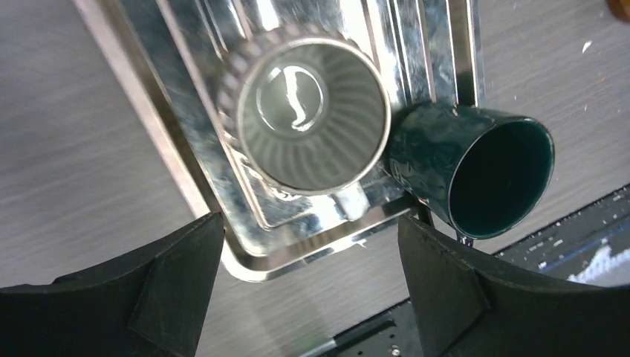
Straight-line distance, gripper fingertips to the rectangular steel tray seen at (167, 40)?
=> I'd put it at 15.2 centimeters.
